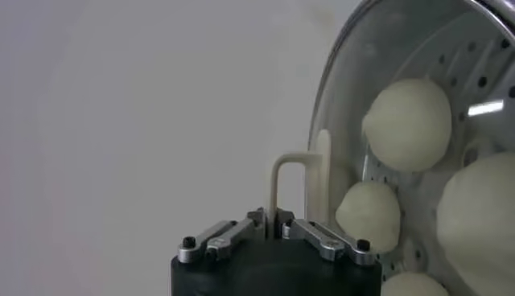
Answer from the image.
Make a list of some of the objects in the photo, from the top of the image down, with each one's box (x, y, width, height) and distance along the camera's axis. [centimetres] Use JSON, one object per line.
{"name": "white steamed bun", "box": [362, 79, 89, 93], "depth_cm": 20.6}
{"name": "white steamed bun", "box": [437, 153, 78, 143], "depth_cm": 12.8}
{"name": "white steamed bun", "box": [336, 182, 65, 71], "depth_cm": 26.0}

